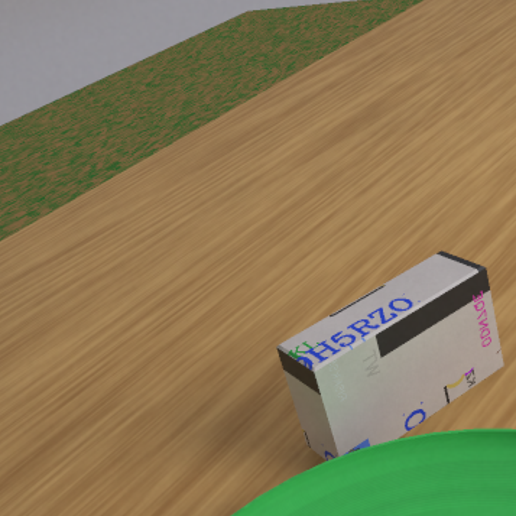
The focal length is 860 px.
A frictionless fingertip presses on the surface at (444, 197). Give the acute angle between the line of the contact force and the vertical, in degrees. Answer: roughly 0 deg
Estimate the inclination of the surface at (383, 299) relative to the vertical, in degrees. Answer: roughly 90 deg
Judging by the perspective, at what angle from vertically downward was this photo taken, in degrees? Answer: roughly 65 deg
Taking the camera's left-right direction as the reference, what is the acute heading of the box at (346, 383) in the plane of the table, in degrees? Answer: roughly 31 deg
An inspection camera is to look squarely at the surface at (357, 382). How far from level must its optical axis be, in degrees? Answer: roughly 0 deg
